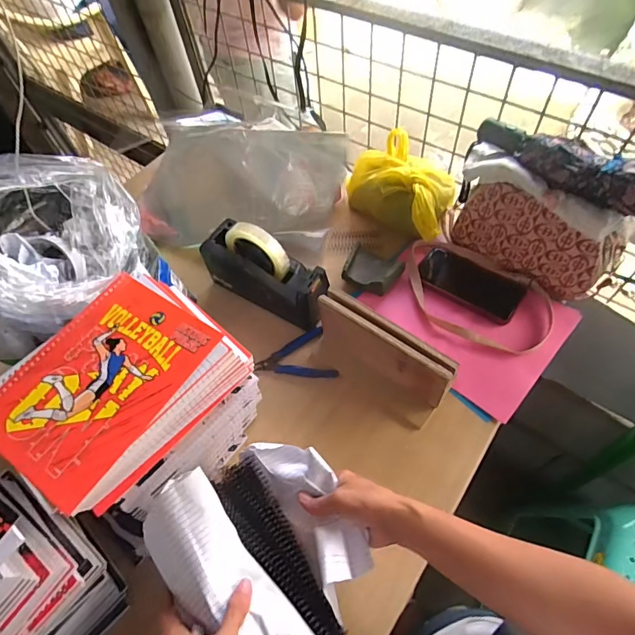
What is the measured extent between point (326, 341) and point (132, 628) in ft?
1.409

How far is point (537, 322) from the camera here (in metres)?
0.653

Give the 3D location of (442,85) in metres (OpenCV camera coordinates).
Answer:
(0.191, -0.353, 0.657)

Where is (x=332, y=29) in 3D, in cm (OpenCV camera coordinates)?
(2.5, -47.3, 70.7)

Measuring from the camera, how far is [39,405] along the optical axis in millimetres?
398

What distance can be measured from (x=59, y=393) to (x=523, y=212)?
2.023ft

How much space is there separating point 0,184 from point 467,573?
0.618m

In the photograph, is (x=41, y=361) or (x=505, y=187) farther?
(x=505, y=187)

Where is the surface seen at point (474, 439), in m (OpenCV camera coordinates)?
(0.211, 0.163, 0.580)

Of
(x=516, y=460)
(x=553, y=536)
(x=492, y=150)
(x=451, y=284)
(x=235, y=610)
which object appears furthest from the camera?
(x=516, y=460)

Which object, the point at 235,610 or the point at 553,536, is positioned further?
the point at 553,536

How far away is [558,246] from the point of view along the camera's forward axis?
618mm

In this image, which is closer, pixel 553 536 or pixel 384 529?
pixel 384 529

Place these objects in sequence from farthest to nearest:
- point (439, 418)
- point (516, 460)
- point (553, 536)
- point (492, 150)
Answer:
point (516, 460), point (553, 536), point (492, 150), point (439, 418)

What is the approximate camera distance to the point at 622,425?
2.970 ft

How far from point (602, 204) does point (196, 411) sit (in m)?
0.564

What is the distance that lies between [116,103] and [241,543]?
8.026 feet

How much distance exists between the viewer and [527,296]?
665mm

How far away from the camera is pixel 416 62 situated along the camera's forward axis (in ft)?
2.155

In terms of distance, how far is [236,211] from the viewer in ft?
2.657

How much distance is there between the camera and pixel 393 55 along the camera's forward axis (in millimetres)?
674

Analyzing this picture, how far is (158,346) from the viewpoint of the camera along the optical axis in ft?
1.382

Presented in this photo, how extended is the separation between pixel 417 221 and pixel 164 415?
1.625 feet
